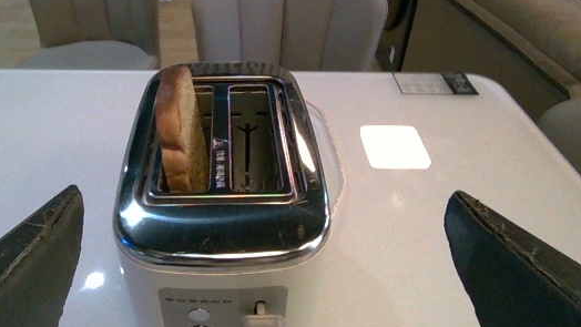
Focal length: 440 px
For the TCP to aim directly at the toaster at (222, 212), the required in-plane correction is 1.2 cm left and 14.0 cm down.
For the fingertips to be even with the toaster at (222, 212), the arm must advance 14.4 cm.
